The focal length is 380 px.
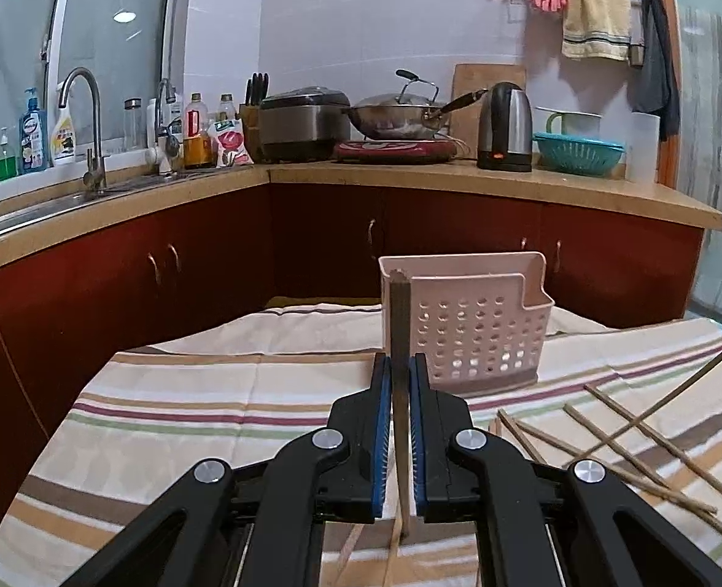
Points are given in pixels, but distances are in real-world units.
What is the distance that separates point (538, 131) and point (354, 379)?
37.11 inches

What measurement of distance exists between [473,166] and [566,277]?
40.8 cm

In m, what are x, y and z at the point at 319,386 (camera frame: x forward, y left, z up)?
(0.431, 0.049, -0.108)

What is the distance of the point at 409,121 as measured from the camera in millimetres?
977

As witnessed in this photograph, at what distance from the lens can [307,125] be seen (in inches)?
41.62

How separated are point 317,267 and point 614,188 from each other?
0.782 m

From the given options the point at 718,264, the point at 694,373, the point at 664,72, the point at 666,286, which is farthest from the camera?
the point at 718,264

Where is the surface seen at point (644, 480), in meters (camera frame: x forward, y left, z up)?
(0.242, -0.252, -0.179)

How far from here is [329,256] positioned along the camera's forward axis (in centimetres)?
100.4

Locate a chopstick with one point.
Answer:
(401,318)

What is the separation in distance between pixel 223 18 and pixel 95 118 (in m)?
0.811

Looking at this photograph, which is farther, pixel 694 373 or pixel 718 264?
pixel 718 264

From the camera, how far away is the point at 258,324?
595mm

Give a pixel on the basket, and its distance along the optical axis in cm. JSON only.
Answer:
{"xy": [465, 324], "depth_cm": 36.1}

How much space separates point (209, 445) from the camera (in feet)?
1.104

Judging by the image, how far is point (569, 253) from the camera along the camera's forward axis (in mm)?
707

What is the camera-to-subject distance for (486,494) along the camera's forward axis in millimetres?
58

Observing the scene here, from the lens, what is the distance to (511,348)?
38.1cm

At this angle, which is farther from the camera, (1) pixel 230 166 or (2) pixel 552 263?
(1) pixel 230 166
